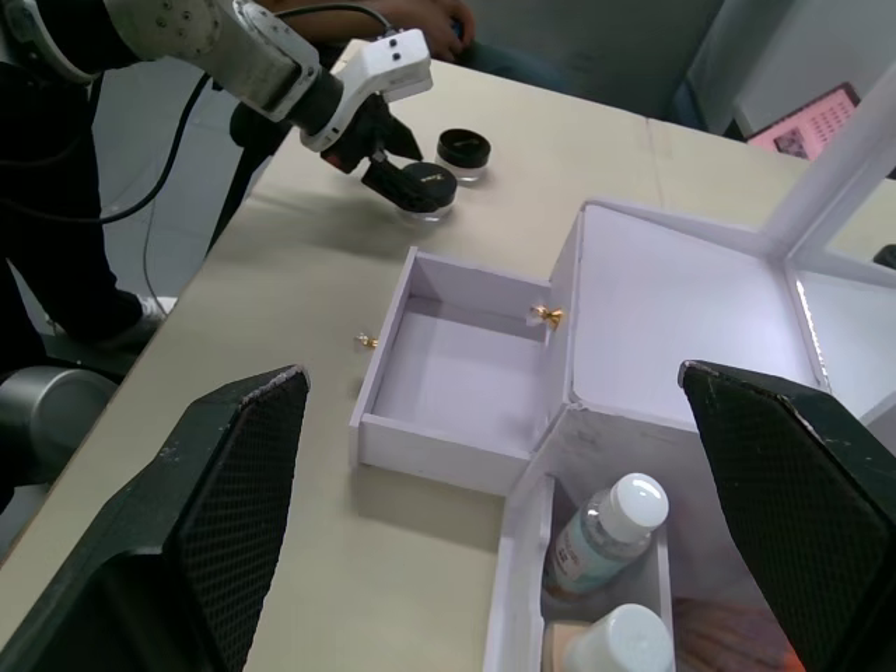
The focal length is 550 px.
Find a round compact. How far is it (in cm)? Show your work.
Location: (462, 150)
Edge pixels: (436, 148), (488, 161)
Span in pixels = √((488 − 436)² + (161 − 148)²) = 54 px
Physical span ≈ 5.0 cm
Depth = focal length × physical span ÷ span in pixels = 550 × 5.0 ÷ 54 = 50.9 cm
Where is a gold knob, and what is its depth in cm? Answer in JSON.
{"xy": [539, 314], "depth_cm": 34.0}
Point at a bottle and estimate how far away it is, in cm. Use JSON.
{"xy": [608, 532], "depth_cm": 22.6}
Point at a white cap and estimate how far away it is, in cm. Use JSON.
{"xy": [630, 640], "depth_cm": 18.1}
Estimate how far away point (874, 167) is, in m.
0.291
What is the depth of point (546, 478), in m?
0.273
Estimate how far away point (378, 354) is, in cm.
31.6
